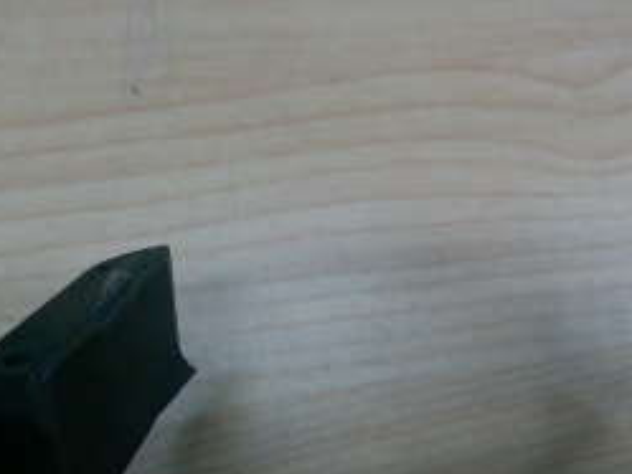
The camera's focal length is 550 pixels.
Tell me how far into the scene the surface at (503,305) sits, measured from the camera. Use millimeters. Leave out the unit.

115

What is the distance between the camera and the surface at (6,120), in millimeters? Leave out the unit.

153

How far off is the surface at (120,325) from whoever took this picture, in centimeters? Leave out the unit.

8

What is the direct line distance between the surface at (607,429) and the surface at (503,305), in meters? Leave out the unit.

0.03

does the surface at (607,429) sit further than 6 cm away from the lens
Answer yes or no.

Yes.

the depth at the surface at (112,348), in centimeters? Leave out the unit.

8

